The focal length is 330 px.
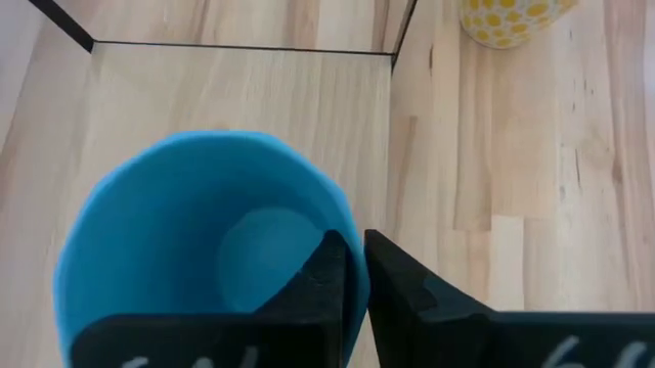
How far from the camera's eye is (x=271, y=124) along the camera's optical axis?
0.20 m

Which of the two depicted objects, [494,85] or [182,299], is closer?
[182,299]

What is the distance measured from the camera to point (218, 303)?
0.15 meters

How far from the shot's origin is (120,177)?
0.09 metres

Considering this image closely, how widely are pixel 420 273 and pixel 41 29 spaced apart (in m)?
0.35

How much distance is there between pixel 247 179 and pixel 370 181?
0.09 meters

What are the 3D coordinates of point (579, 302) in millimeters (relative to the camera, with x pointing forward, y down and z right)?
(220, 79, 172)

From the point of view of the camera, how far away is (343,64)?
20.7cm

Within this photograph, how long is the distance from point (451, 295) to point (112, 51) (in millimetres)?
244

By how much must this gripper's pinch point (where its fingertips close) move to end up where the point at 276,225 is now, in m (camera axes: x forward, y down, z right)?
(0.051, 0.001, -0.033)

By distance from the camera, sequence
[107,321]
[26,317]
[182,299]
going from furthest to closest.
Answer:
[26,317], [182,299], [107,321]

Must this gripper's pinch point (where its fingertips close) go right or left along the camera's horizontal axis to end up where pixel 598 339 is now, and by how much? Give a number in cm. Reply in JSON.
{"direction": "right", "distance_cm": 1.9}

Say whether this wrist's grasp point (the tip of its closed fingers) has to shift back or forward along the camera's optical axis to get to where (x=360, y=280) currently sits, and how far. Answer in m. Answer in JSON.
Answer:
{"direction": "back", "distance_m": 0.023}

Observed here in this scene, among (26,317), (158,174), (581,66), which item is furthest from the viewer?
(581,66)

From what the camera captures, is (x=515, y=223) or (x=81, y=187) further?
(x=515, y=223)

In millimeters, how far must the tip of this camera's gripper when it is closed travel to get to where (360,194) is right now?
84

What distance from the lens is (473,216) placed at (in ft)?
0.76

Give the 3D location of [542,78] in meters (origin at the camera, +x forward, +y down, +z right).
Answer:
(0.252, -0.082, 0.169)

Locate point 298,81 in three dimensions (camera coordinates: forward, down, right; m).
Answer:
(0.206, -0.065, -0.016)

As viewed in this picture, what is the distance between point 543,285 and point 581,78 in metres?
0.16

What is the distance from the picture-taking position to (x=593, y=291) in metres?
0.22

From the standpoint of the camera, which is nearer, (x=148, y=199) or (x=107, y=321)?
(x=107, y=321)

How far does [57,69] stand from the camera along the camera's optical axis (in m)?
0.26

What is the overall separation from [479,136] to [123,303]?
0.24 meters

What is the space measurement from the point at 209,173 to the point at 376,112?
0.12 metres

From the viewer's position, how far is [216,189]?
0.13m

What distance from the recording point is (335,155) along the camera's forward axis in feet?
0.65
